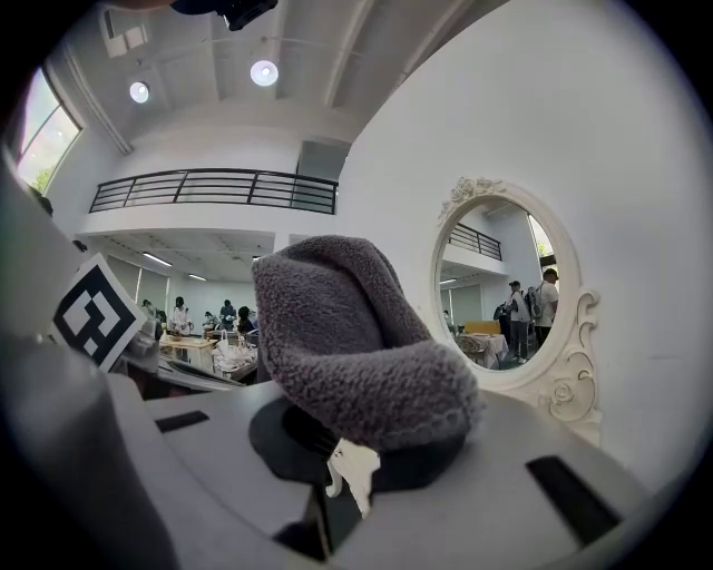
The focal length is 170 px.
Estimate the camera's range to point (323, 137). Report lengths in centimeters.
It's 273.9 cm away.
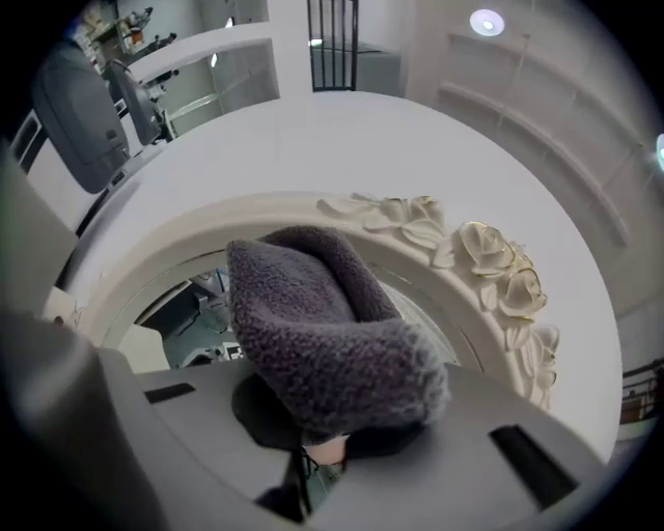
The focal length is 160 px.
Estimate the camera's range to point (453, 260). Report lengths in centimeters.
It's 10.6 cm away.
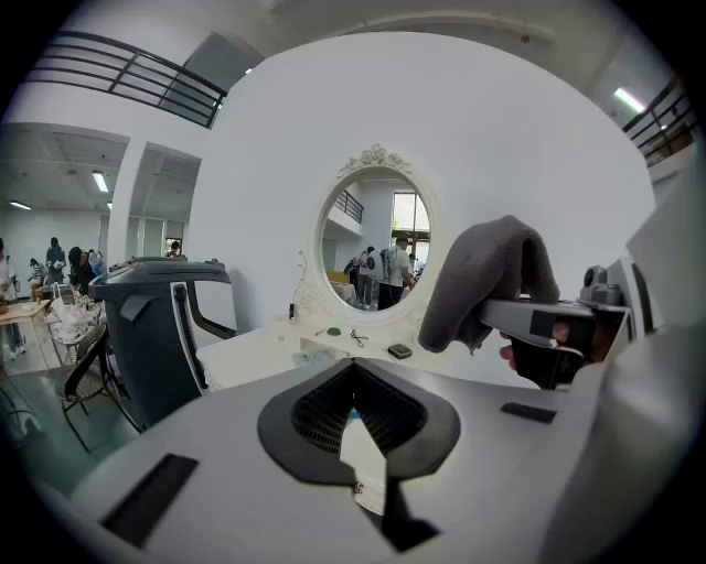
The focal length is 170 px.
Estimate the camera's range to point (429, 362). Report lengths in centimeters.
It's 49.5 cm away.
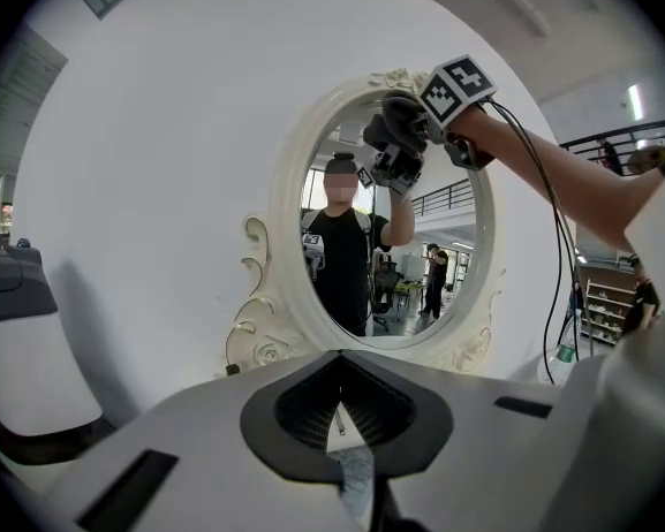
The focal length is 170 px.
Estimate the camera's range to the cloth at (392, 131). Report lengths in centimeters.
It's 28.3 cm away.
